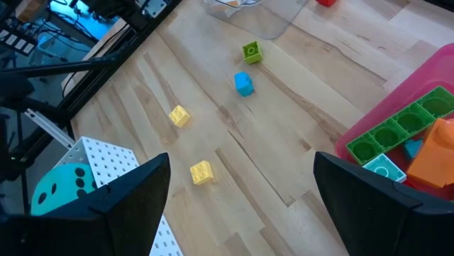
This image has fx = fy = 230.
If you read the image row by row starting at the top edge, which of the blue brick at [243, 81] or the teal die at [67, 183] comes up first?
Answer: the blue brick
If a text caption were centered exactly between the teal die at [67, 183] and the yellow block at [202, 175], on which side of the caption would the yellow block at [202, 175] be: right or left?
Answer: right
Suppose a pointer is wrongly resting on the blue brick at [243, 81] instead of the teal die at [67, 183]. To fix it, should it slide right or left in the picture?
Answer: left
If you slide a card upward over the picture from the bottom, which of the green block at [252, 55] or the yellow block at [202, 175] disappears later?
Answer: the green block
